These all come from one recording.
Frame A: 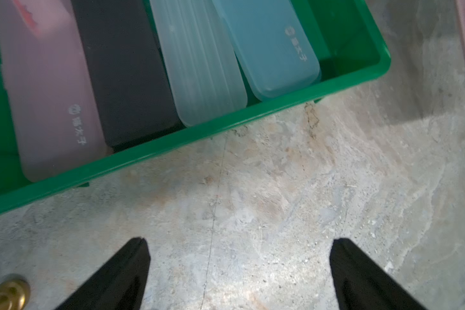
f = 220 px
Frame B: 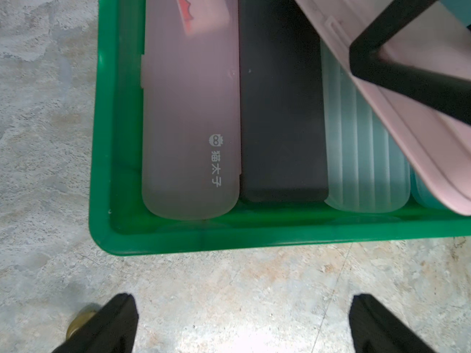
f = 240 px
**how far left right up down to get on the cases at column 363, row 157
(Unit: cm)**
Shift 9.9 cm to the right and 0.3 cm up.

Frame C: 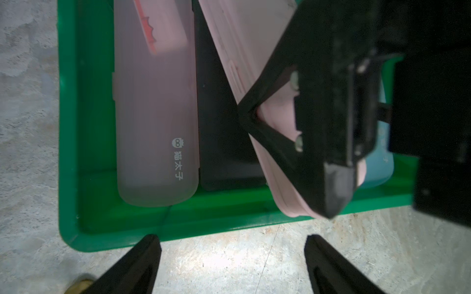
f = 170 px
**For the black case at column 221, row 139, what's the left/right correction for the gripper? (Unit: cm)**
Roughly 1.2 cm to the left.

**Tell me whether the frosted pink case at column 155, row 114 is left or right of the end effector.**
Easy: left.

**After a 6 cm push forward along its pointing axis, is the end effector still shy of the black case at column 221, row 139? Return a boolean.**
true

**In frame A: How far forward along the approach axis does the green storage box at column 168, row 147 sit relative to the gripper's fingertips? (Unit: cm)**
8.1 cm.

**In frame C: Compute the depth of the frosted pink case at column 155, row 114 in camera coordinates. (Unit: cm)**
The depth is 15.9 cm.

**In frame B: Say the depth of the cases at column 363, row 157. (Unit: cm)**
The depth is 20.2 cm.

